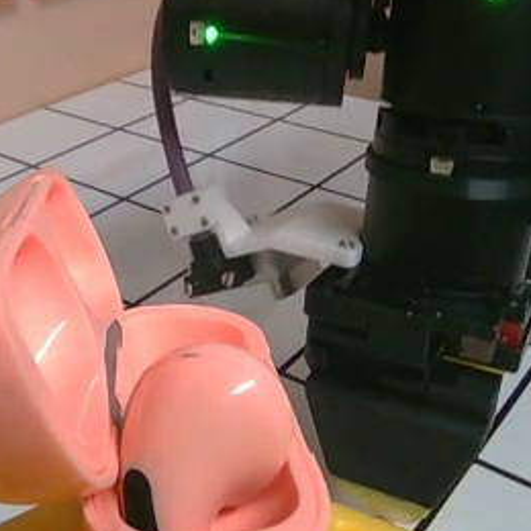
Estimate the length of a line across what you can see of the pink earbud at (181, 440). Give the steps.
Real size ≈ 1.5 cm
Opposite edges: (121, 440), (293, 440)
Size in pixels = 293 - 121 = 172 px
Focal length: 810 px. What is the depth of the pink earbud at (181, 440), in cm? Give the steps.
Distance from the camera = focal length * real size / size in pixels = 810 * 1.5 / 172 = 7.1 cm
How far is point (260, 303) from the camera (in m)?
0.46
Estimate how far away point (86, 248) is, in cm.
9.4
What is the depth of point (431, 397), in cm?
26.1
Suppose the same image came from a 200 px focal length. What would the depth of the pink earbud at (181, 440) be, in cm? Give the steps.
Distance from the camera = focal length * real size / size in pixels = 200 * 1.5 / 172 = 1.7 cm
